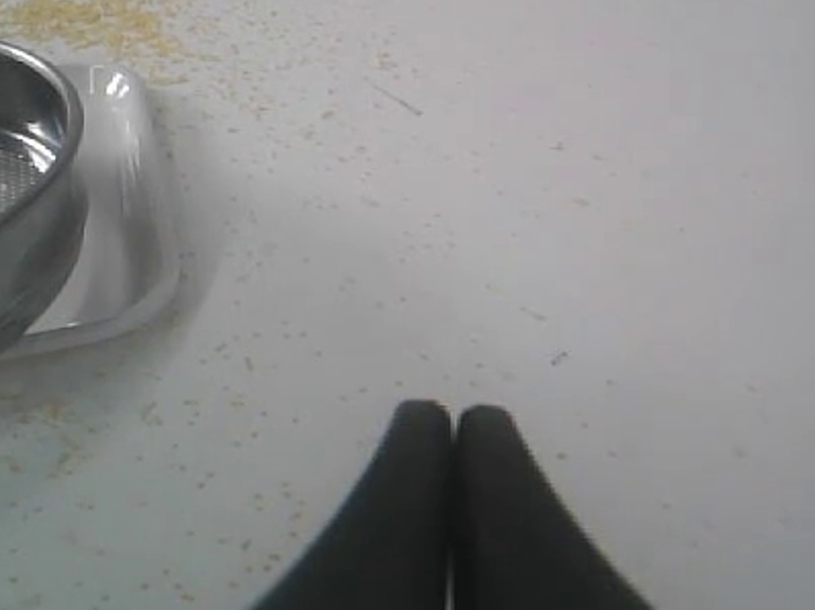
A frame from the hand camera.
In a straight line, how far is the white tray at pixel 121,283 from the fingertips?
28.5 cm
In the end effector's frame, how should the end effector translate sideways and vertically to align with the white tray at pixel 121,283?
left 12.0 cm; down 8.7 cm
